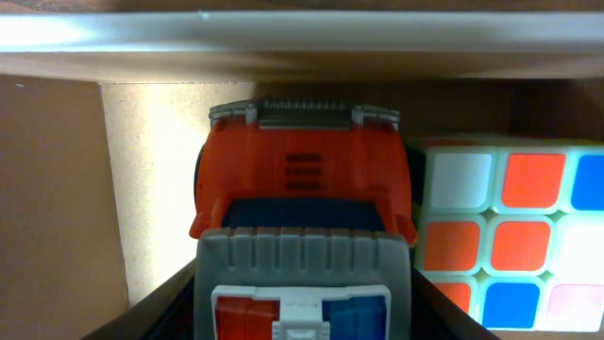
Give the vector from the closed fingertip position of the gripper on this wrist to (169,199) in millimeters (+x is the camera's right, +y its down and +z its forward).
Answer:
(-61, -20, 50)

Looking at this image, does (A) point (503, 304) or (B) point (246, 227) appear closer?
(B) point (246, 227)

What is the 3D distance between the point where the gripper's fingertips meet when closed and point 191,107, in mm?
87

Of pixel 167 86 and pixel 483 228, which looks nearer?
pixel 483 228

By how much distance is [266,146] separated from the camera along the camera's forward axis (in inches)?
2.97

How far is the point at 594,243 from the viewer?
83 mm

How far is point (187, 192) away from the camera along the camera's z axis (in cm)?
14.3

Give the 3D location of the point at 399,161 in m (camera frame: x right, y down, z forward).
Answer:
(0.025, -0.002, 0.075)

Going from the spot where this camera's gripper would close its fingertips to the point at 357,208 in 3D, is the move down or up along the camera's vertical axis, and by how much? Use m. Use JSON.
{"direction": "up", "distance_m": 0.026}

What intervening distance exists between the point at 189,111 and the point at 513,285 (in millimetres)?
133

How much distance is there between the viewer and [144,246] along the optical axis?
15.1 cm

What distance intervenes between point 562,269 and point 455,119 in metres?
0.07

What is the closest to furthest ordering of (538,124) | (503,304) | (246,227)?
(246,227) → (503,304) → (538,124)

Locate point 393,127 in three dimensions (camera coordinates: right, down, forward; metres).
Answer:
(0.025, -0.011, 0.082)

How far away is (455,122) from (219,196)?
0.348 ft

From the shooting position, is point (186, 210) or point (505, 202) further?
point (186, 210)

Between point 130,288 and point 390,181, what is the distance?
0.15m

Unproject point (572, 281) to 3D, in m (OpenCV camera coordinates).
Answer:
(0.077, 0.032, 0.086)

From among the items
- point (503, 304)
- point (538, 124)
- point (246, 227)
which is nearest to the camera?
point (246, 227)

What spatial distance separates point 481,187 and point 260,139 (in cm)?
6.0

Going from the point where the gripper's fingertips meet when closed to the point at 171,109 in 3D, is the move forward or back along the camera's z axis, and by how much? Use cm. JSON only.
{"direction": "forward", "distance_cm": 4.0}

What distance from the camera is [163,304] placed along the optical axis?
0.216 ft

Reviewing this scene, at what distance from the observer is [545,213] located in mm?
82

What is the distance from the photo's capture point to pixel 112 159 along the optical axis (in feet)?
0.46

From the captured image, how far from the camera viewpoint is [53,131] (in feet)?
0.36

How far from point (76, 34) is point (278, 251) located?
0.174ft

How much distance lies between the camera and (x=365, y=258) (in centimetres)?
6.1
